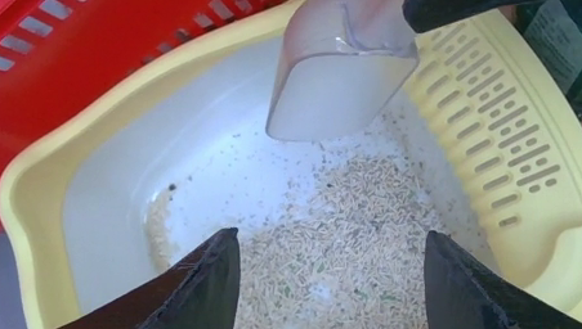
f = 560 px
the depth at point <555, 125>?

31.4 cm.

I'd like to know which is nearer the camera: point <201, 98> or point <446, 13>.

Point <446, 13>.

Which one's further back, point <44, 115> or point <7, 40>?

Point <44, 115>.

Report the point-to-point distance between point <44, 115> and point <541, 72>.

32.9 cm.

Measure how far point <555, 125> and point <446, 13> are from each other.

17.8 cm.

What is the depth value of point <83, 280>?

42.9 cm.

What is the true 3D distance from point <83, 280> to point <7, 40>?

19.1 cm.

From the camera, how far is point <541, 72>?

32.6 cm.

